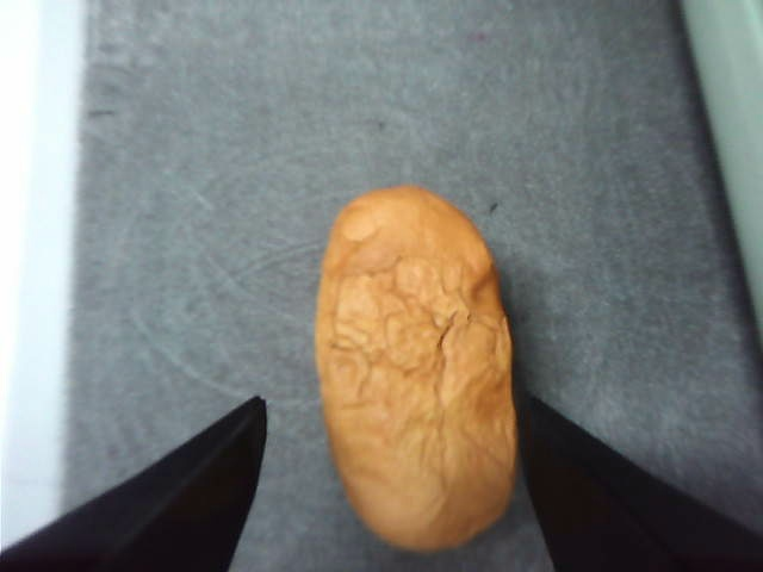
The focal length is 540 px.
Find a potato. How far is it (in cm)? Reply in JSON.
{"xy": [419, 371], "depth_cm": 12.2}
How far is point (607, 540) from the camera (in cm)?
8.1
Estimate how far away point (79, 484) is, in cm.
16.3
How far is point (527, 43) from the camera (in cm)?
20.0
